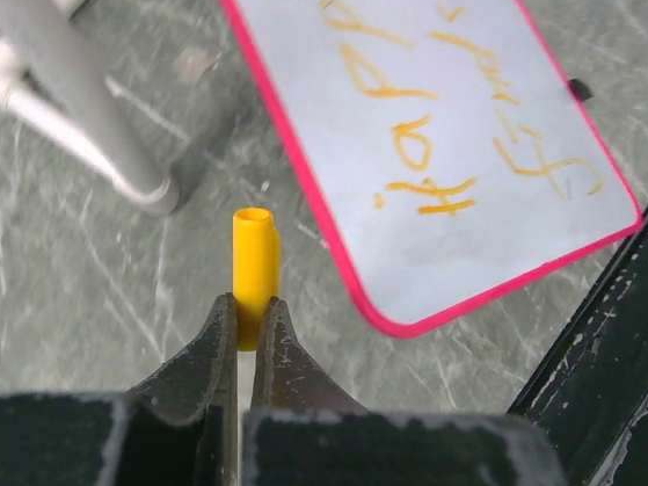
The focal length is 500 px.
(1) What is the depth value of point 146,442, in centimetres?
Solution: Its depth is about 3.8 centimetres.
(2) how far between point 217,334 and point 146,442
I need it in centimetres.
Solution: I'd say 6.9 centimetres.
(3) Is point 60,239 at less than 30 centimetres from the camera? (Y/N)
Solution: N
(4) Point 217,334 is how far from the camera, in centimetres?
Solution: Somewhere near 10.7 centimetres.
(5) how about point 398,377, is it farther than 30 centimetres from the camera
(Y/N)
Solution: Y
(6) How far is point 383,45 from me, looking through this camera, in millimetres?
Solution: Looks like 296 millimetres.
